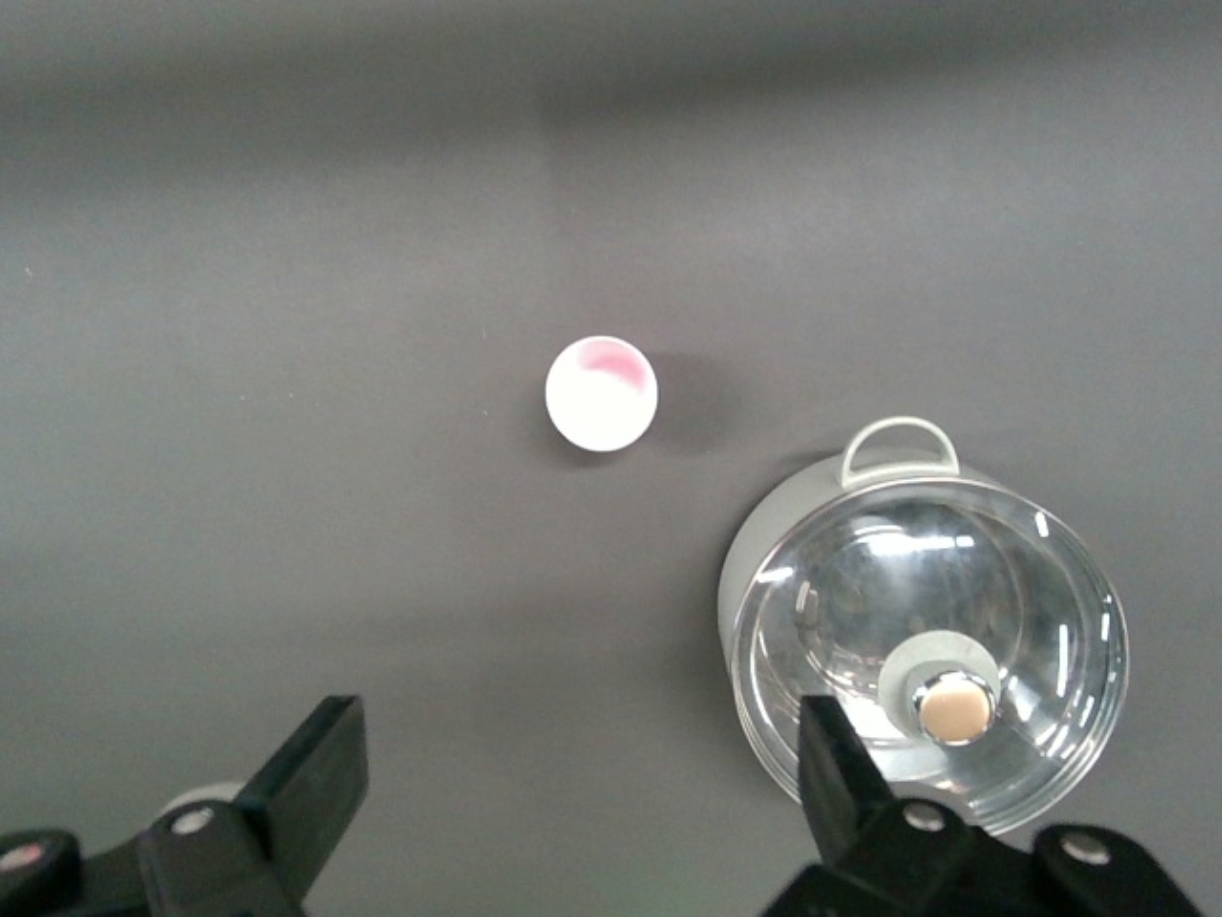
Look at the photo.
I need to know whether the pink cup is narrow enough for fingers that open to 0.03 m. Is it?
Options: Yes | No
No
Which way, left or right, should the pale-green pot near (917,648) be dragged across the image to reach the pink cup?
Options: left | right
left
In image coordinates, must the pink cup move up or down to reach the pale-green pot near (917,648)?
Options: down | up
down
